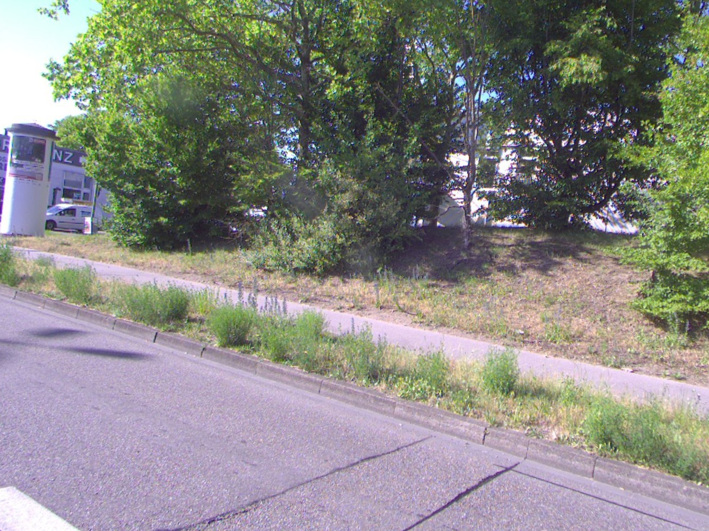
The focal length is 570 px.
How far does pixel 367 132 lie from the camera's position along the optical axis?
17236 millimetres

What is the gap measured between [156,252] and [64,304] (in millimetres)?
8138

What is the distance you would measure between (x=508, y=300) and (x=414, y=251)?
380cm

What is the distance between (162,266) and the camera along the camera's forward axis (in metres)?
16.2

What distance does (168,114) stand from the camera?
17.3m

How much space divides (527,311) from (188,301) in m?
6.11

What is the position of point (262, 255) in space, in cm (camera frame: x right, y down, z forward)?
(-235, -24, 1539)

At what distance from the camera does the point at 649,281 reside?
36.4ft

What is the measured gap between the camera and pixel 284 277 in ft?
47.6

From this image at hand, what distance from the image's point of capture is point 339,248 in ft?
46.6

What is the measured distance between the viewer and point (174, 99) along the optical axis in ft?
56.4

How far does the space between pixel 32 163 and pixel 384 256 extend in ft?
50.8

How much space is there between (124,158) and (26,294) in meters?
8.45

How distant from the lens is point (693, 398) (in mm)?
6762

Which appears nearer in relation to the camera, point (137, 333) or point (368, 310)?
point (137, 333)

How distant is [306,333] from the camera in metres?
7.99

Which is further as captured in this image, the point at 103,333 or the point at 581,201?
the point at 581,201

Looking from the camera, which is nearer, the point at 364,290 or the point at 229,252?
the point at 364,290

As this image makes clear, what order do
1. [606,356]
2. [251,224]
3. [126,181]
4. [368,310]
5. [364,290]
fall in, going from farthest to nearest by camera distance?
[126,181], [251,224], [364,290], [368,310], [606,356]

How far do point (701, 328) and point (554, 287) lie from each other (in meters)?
3.07

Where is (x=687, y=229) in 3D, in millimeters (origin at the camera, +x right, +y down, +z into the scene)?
(5806, -607, 9353)

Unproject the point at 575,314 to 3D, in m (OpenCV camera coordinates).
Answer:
(4.21, 0.89, 10.44)

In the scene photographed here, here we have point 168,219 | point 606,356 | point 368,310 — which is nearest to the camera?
point 606,356
